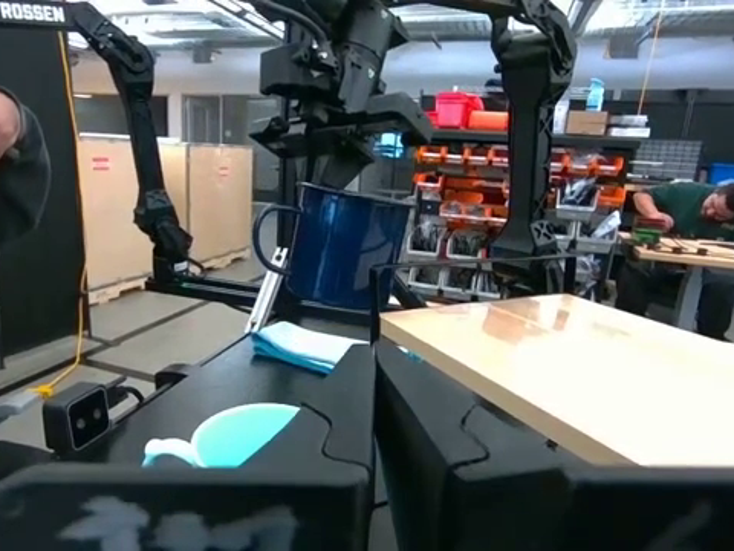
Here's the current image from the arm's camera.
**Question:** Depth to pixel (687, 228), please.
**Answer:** ~2356 millimeters

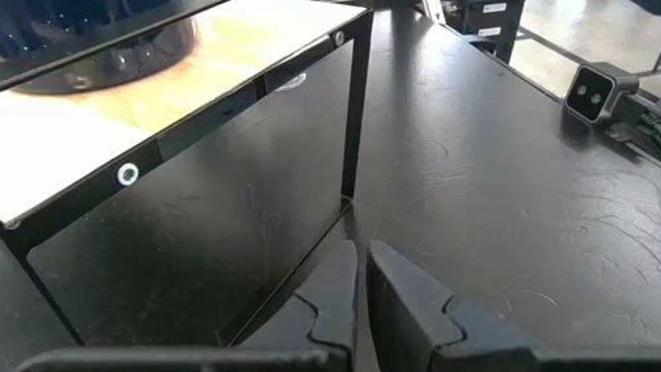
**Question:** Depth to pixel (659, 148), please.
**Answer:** ~364 millimeters

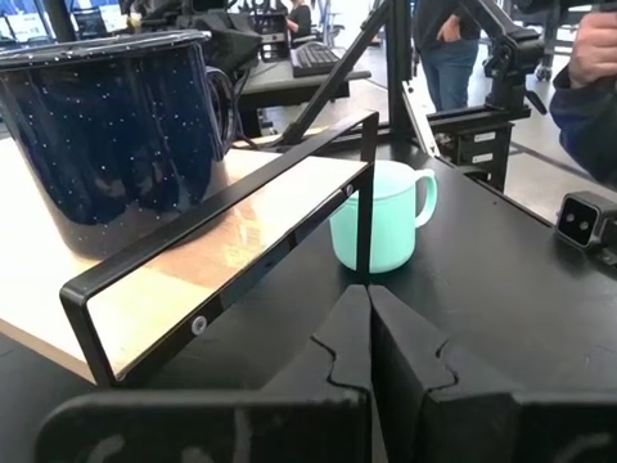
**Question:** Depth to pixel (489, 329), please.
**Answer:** ~338 millimeters

